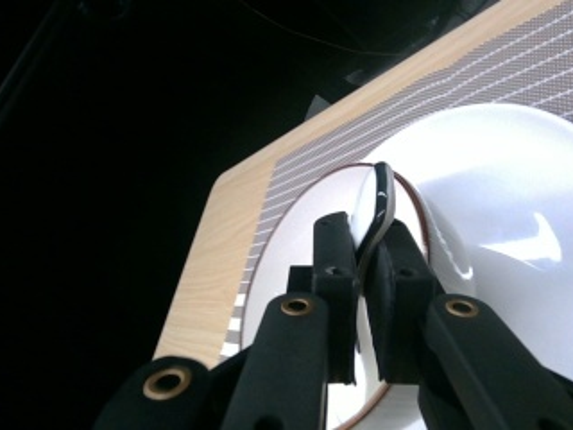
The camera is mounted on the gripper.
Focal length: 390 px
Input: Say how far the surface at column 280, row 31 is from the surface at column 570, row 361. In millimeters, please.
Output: 1389 millimeters
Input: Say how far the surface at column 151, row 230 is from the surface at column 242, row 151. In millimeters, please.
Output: 398 millimeters
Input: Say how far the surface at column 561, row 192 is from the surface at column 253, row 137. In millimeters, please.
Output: 1234 millimeters
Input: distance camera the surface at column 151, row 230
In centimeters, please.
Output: 111.1 centimeters
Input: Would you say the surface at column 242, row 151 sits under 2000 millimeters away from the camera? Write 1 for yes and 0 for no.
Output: 1
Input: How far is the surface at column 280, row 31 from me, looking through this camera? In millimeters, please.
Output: 1334 millimeters
